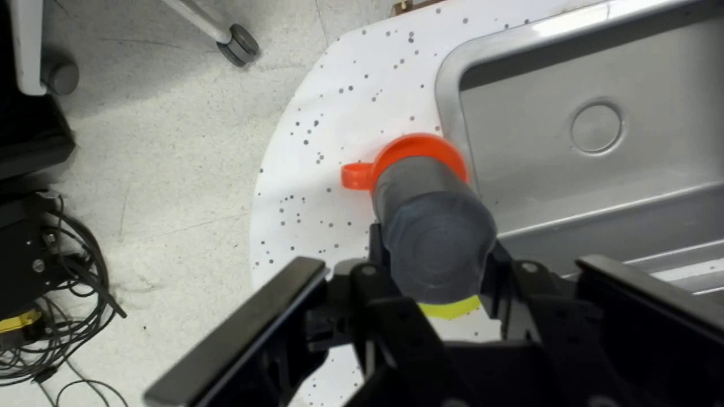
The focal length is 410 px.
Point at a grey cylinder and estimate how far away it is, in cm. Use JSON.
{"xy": [433, 215], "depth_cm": 14.7}
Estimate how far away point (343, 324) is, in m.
0.119
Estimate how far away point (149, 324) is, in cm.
99.0
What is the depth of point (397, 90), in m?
0.265
